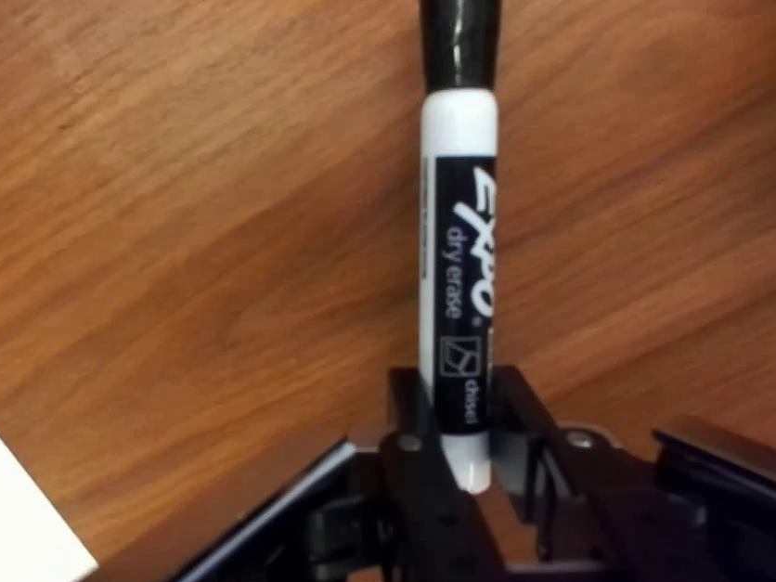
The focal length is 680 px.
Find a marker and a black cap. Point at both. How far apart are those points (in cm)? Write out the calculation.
Marker: pixel (459, 247), depth ≈ 14.6 cm
Black cap: pixel (461, 42), depth ≈ 13.8 cm
Difference in the image plane ≈ 4.0 cm
Depth difference = 14.6 − 13.8 = 0.8 cm
Straight-line distance = √(difference in the image plane² + depth difference²) = √(4.0² + 0.8²) = 4.1 cm
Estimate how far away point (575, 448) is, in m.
0.12
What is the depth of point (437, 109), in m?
0.14
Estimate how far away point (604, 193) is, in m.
0.19
